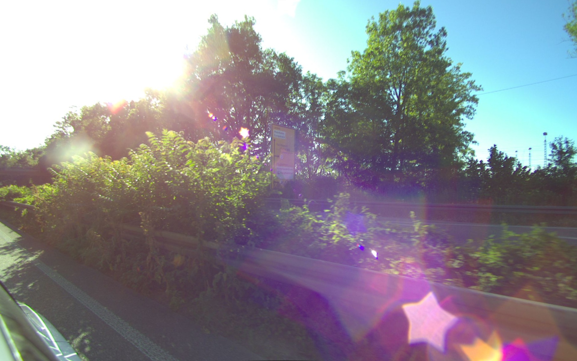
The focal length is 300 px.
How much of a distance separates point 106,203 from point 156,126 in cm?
3348

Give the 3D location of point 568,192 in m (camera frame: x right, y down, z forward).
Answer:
(13.72, 0.58, 14.44)

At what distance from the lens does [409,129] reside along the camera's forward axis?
20604mm

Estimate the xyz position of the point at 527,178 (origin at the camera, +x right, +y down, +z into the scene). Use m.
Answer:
(12.32, -0.03, 15.19)

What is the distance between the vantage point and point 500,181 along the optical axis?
15.4 metres

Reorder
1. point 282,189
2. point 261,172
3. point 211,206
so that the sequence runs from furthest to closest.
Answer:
point 211,206 → point 261,172 → point 282,189

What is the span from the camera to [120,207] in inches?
221

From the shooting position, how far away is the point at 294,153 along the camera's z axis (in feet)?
85.6

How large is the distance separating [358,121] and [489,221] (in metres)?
13.6

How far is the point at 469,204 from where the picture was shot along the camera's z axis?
1418cm

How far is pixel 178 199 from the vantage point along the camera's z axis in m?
4.61

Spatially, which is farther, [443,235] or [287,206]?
[443,235]

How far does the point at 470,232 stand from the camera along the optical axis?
1063 cm

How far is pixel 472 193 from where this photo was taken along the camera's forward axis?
1568cm

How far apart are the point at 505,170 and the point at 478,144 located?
22860mm

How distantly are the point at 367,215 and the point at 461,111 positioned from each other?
120 feet

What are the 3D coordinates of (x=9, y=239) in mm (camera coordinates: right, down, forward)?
(-8025, 1699, 8773)

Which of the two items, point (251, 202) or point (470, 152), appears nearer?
point (251, 202)

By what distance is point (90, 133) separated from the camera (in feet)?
153

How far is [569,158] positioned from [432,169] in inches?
397

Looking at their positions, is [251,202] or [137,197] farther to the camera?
[137,197]

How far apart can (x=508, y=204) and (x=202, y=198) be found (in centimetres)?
1616

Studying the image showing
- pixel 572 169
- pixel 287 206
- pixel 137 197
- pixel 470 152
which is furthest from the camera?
pixel 470 152
